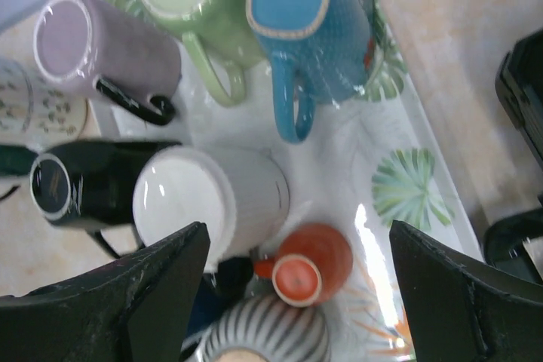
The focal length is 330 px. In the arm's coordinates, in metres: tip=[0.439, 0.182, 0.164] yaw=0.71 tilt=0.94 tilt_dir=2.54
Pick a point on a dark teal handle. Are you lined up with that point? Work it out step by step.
Dark teal handle: at (294, 128)
Spot straight below the gripper: (355, 211)
Gap right in the picture ≈ -0.035 m
Gap up in the picture ≈ 0.064 m
Picture right, in the arm's axes = (cos(yaw), sin(yaw)) = (cos(0.71), sin(0.71)) = (0.758, 0.652)
Picture up, in the arm's axes = (-sin(yaw), cos(yaw)) = (-0.652, 0.758)
Move = gap right × picture right + gap up × picture up = -0.035 × (0.758, 0.652) + 0.064 × (-0.652, 0.758) = (-0.068, 0.026) m
New position = tip + move = (0.439, 0.182) + (-0.068, 0.026) = (0.371, 0.208) m
Distance to move = √((-0.068)² + 0.026²) = 0.073 m
Lined up (within 0.02 m)? 0.073 ≥ 0.02, so no
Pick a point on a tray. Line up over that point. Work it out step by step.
Tray: at (366, 171)
Spot straight below the gripper: (355, 211)
Gap right in the picture ≈ 0.009 m
Gap up in the picture ≈ 0.034 m
Picture right, in the arm's axes = (cos(yaw), sin(yaw)) = (cos(0.71), sin(0.71)) = (0.758, 0.652)
Picture up, in the arm's axes = (-sin(yaw), cos(yaw)) = (-0.652, 0.758)
Move = gap right × picture right + gap up × picture up = 0.009 × (0.758, 0.652) + 0.034 × (-0.652, 0.758) = (-0.015, 0.032) m
New position = tip + move = (0.439, 0.182) + (-0.015, 0.032) = (0.424, 0.214) m
Distance to move = √((-0.015)² + 0.032²) = 0.035 m
Already lined up (within 0.02 m)? 0.035 ≥ 0.02, so no
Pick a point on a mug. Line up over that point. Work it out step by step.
Mug: at (108, 58)
Spot straight below the gripper: (355, 211)
Gap right in the picture ≈ -0.182 m
Gap up in the picture ≈ 0.124 m
Picture right, in the arm's axes = (cos(yaw), sin(yaw)) = (cos(0.71), sin(0.71)) = (0.758, 0.652)
Picture up, in the arm's axes = (-sin(yaw), cos(yaw)) = (-0.652, 0.758)
Move = gap right × picture right + gap up × picture up = -0.182 × (0.758, 0.652) + 0.124 × (-0.652, 0.758) = (-0.219, -0.025) m
New position = tip + move = (0.439, 0.182) + (-0.219, -0.025) = (0.220, 0.157) m
Distance to move = √((-0.219)² + (-0.025)²) = 0.220 m
Already lined up (within 0.02 m)? 0.220 ≥ 0.02, so no
